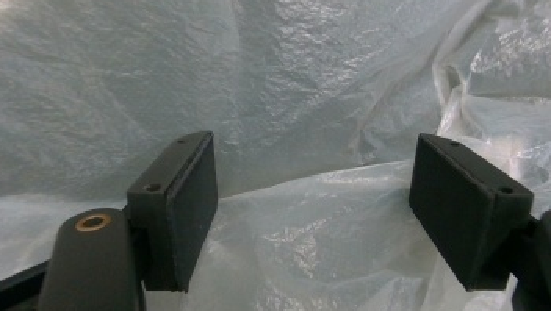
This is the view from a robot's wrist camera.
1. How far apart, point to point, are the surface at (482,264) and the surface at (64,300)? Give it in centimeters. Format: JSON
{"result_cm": 8.5}
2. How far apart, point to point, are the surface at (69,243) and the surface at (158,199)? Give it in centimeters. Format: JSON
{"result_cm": 1.8}
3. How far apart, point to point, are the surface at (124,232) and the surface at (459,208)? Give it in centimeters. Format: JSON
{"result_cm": 7.9}
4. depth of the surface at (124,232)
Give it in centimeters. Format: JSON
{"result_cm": 7.1}
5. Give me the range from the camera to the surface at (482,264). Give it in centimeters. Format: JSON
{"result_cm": 7.6}
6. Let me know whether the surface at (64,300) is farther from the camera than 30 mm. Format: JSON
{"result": true}
